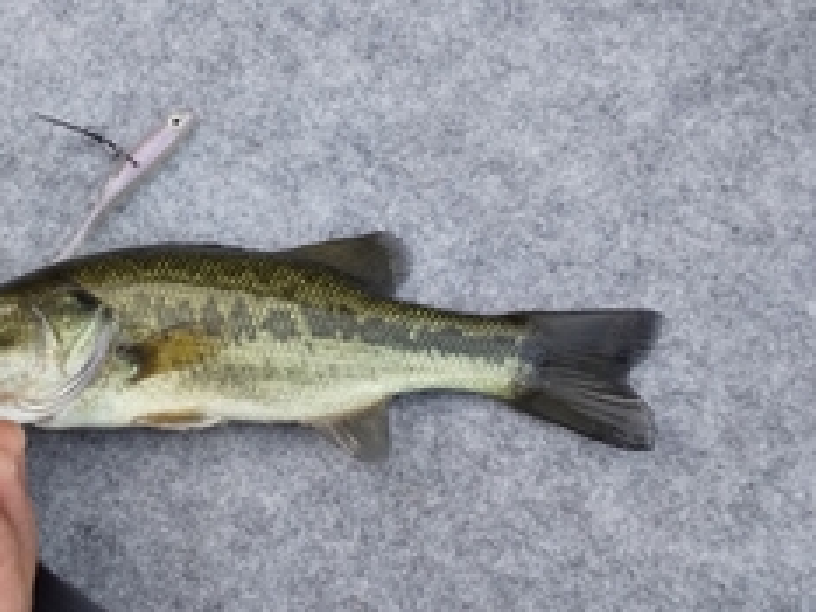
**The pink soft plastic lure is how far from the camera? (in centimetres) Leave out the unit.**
65.8

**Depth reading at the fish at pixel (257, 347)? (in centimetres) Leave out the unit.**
62.4

